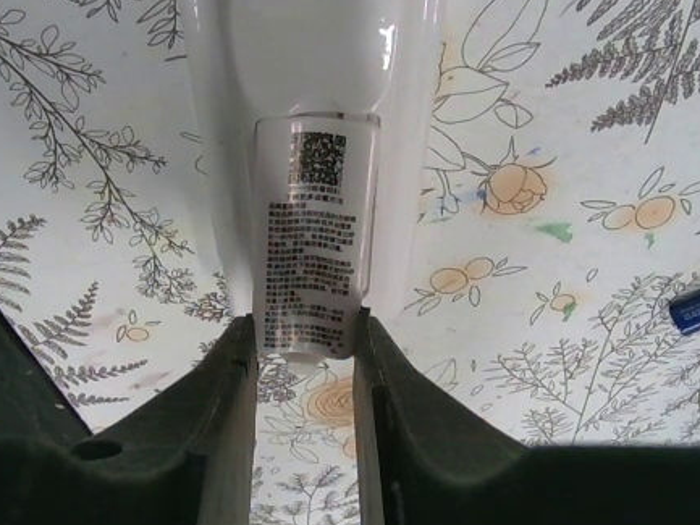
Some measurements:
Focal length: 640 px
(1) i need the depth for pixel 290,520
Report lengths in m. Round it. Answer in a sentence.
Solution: The camera's distance to pixel 290,520 comes out to 0.34 meters.
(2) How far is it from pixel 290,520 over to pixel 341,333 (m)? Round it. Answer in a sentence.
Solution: From pixel 290,520 to pixel 341,333 it is 0.24 meters.
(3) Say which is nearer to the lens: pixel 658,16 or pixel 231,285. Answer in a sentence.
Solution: Comparing how far pixel 658,16 and pixel 231,285 are from the camera, the nearer is pixel 658,16.
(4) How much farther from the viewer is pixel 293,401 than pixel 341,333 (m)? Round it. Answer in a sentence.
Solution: In this image, pixel 293,401 is behind pixel 341,333 by roughly 0.11 meters.
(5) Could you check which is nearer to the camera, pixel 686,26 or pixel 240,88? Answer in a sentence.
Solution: For pixel 686,26 versus pixel 240,88, closer to the camera is pixel 240,88.
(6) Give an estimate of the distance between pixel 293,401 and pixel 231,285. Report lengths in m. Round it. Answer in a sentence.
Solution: Pixel 231,285 lies at a distance from pixel 293,401 of about 0.07 meters.
